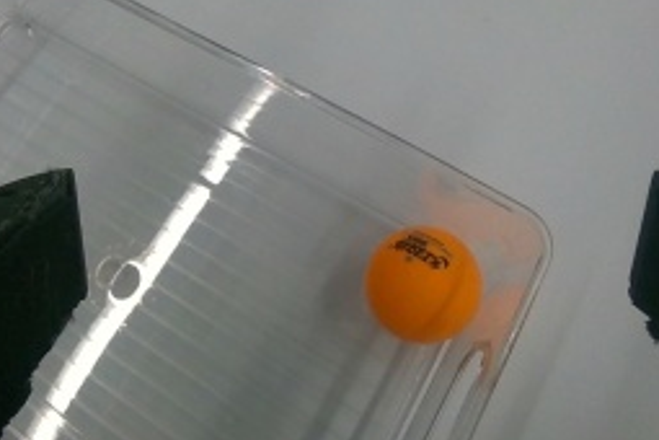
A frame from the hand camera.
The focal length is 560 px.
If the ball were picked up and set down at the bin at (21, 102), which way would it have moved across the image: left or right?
left
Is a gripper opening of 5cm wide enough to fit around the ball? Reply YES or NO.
YES
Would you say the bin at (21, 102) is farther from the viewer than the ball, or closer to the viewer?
farther
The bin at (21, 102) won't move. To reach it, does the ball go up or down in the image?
up
